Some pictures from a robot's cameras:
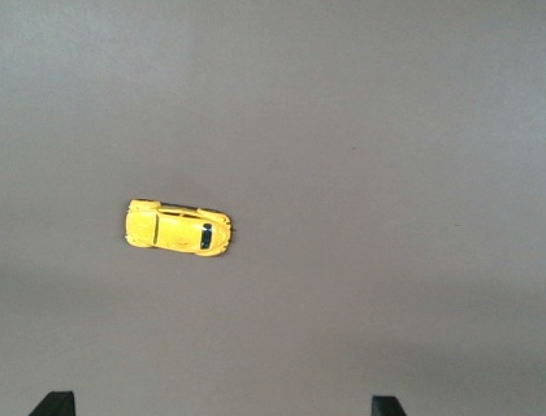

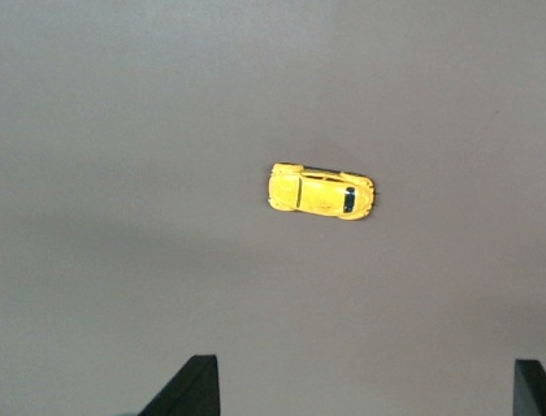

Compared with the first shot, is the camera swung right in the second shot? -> no
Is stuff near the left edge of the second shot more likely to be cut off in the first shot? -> yes
